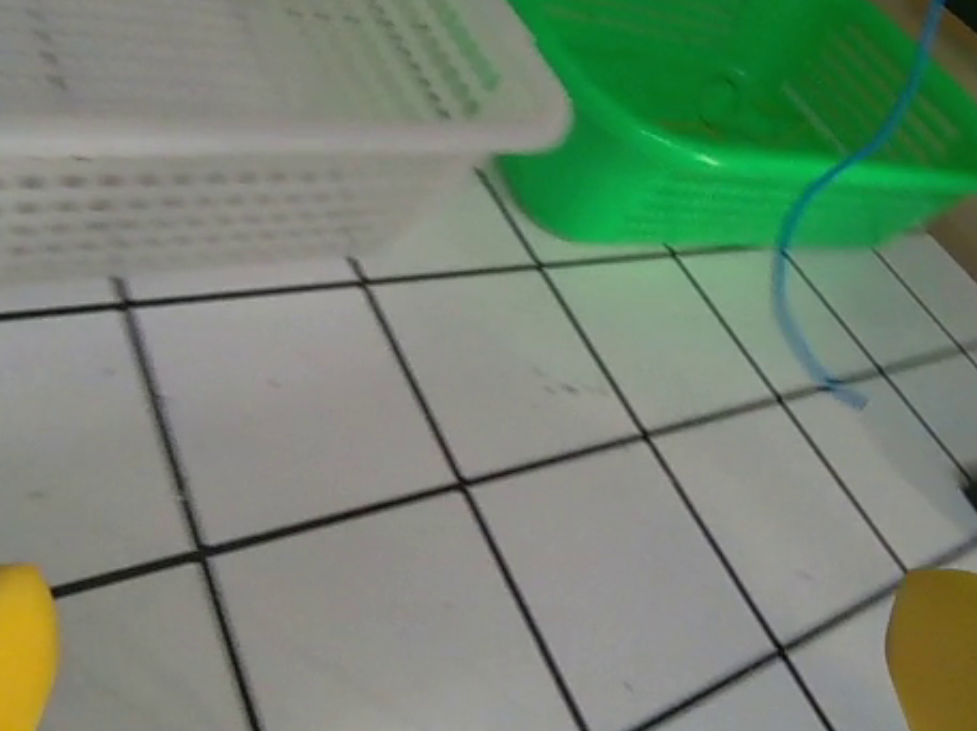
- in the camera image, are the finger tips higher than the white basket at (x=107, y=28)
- No.
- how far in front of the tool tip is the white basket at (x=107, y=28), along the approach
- Still 0.347 meters.
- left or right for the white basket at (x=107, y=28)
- Left!
